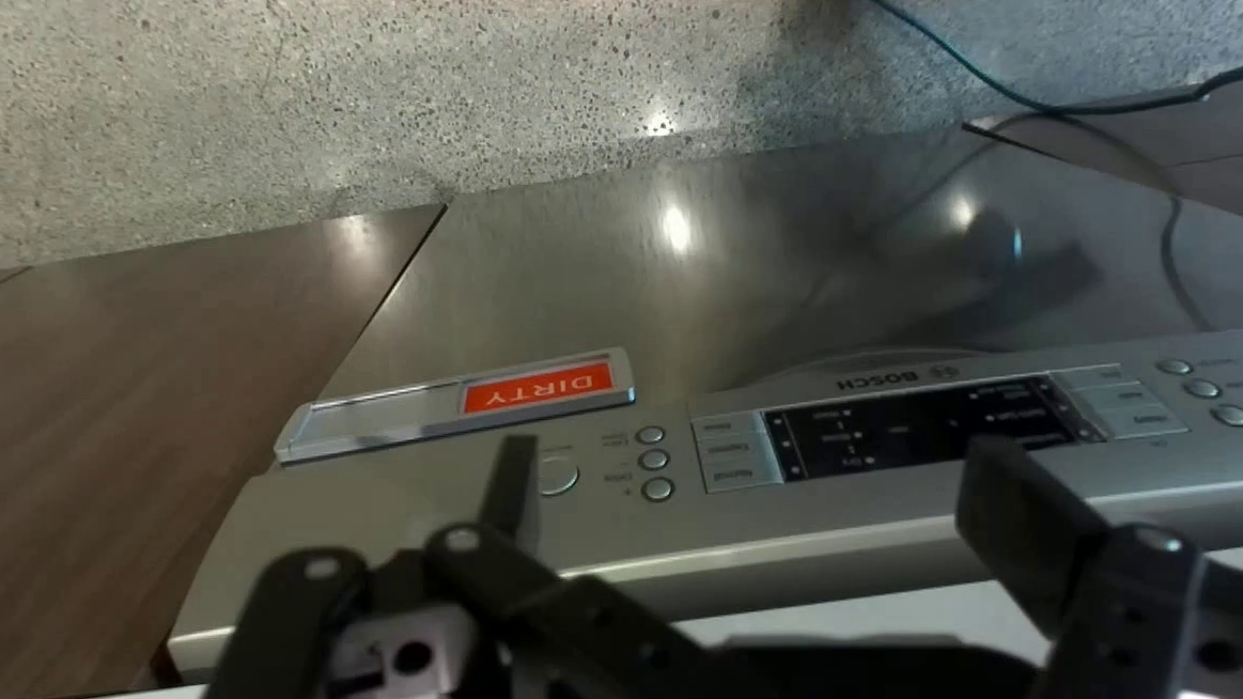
**Suppose someone pokes the dark display so it slides left in the picture; does it go away from the centre or toward the centre of the frame?**
Toward the centre

**Does the left side of the frame lie nearer to the dark display than the right side does?**
No

